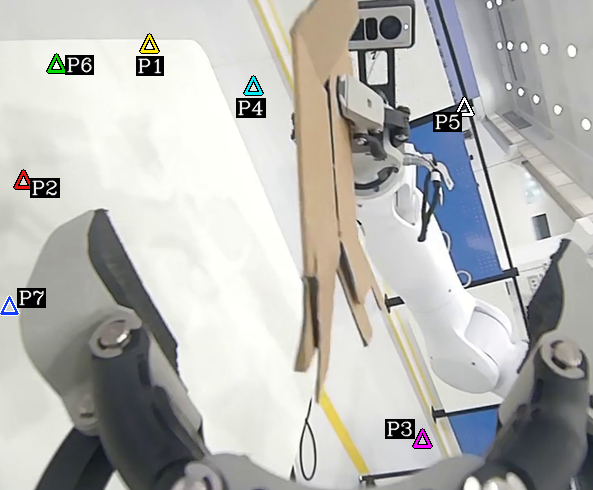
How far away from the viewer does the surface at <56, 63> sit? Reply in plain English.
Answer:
From the lens, the surface at <56, 63> is about 39 centimeters away.
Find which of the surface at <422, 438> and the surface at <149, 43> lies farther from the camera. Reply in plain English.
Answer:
Ranking the surface at <422, 438> and the surface at <149, 43> by depth, the farther comes out as the surface at <422, 438>.
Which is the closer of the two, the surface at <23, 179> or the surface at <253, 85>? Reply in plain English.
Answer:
Comparing the surface at <23, 179> and the surface at <253, 85>, the smaller distance from the camera belongs to the surface at <23, 179>.
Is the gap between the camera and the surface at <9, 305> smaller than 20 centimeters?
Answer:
No.
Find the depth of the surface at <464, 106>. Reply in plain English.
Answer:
Along the camera's viewing axis, the surface at <464, 106> is 282 centimeters out.
